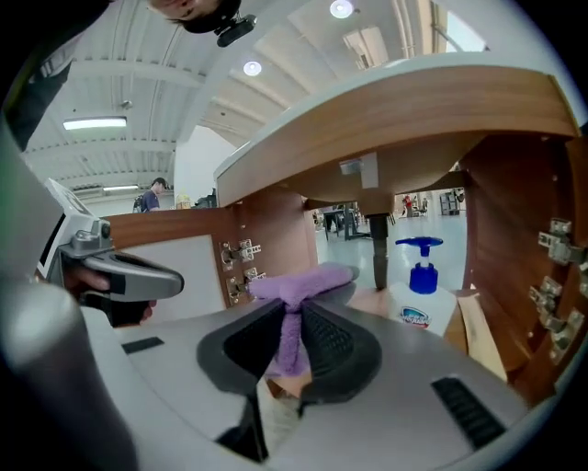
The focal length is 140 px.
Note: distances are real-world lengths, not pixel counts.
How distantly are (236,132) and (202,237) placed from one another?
901.4 cm

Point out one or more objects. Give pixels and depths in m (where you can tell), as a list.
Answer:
- white soap bottle [422,293]
- purple cloth [296,281]
- dark drain pipe [377,247]: 0.269 m

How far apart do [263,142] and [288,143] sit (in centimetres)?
5.2

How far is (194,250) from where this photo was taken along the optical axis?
0.737ft

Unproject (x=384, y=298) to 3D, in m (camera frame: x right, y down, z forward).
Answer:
(0.209, 0.154, 0.273)

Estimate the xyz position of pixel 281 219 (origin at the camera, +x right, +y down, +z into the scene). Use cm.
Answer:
(-4.3, -4.2, 43.5)

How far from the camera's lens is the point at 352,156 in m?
0.12

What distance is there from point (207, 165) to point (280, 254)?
387.5 cm

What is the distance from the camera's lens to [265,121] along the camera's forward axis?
616.2cm

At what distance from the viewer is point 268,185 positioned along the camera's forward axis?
0.598ft

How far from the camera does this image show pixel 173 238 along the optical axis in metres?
0.20

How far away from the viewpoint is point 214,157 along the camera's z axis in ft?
10.66

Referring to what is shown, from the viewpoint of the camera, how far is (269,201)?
1.319 feet

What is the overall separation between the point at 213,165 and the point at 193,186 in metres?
0.97

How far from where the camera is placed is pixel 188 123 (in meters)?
1.68

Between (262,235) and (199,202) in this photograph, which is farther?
(199,202)

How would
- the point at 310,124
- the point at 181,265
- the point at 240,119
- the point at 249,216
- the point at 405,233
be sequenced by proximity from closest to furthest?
the point at 310,124 < the point at 181,265 < the point at 249,216 < the point at 405,233 < the point at 240,119

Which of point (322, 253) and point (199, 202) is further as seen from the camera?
point (199, 202)
